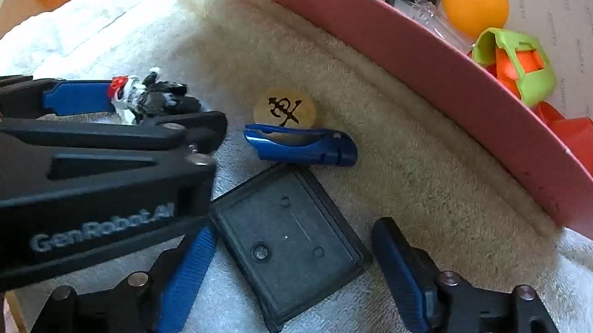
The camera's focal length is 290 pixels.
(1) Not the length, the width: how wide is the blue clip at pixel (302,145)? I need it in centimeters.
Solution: Roughly 1.6 centimeters.
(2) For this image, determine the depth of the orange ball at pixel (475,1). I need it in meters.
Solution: 0.108 meters from the camera.
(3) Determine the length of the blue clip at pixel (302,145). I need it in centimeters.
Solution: It's 4.7 centimeters long.
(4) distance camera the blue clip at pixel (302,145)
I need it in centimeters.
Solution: 11.7 centimeters.
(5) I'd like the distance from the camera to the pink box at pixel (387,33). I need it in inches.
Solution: About 3.6 inches.
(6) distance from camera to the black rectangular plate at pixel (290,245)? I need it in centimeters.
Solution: Around 11.0 centimeters.
